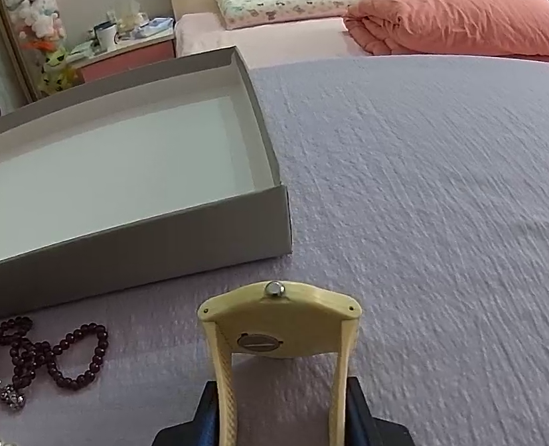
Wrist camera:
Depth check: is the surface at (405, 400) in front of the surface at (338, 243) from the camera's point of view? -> yes
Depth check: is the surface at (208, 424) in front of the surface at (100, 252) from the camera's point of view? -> yes
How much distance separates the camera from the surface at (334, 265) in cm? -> It's roughly 16.1cm from the lens.
